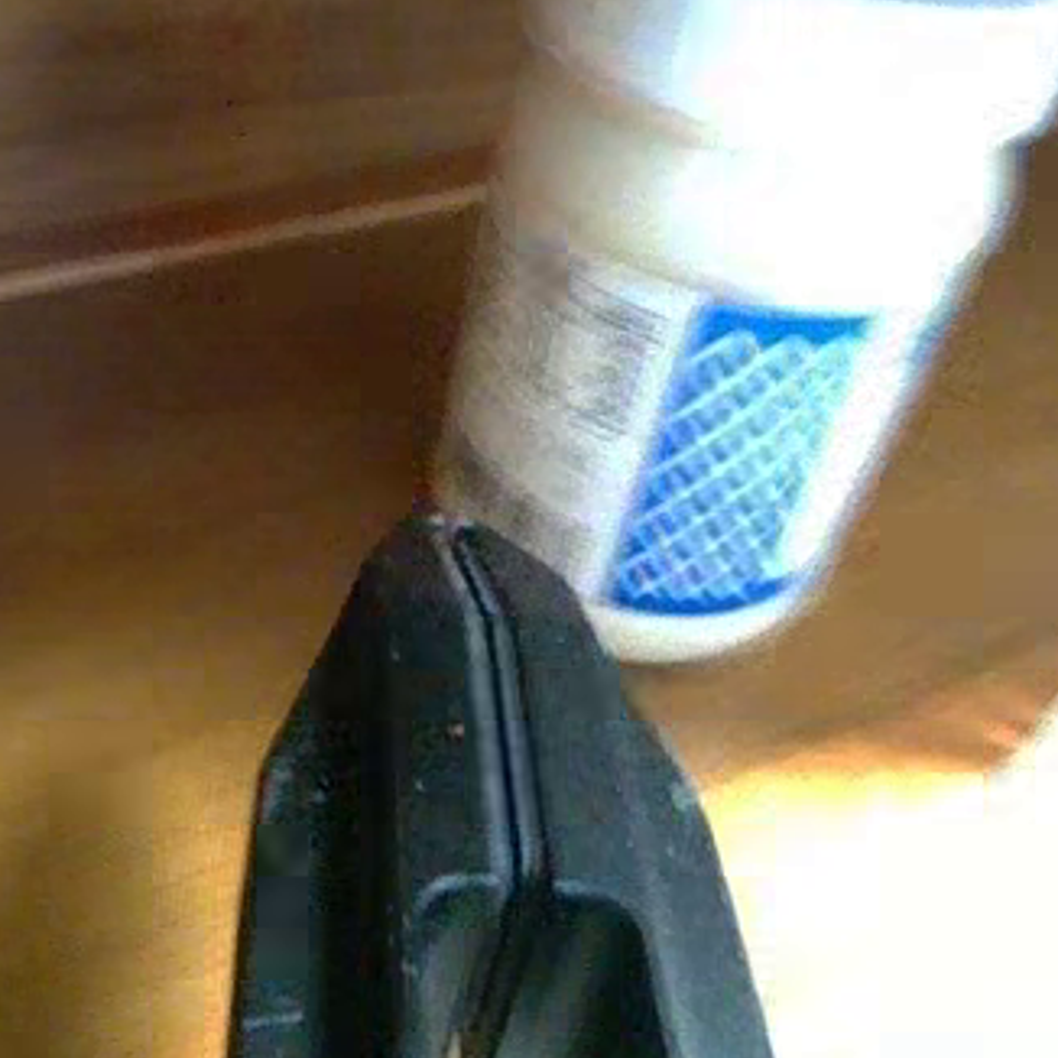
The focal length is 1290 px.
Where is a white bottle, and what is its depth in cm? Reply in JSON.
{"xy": [803, 37], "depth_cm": 12.0}
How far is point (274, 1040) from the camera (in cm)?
6.6
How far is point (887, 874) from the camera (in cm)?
15.2
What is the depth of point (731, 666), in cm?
17.5
